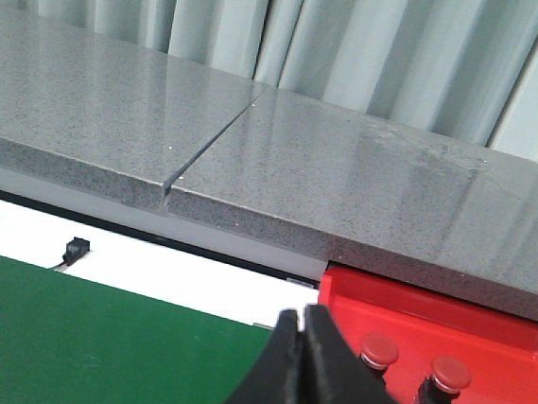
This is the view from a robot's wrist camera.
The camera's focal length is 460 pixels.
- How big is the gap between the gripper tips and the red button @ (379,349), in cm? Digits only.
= 33.9
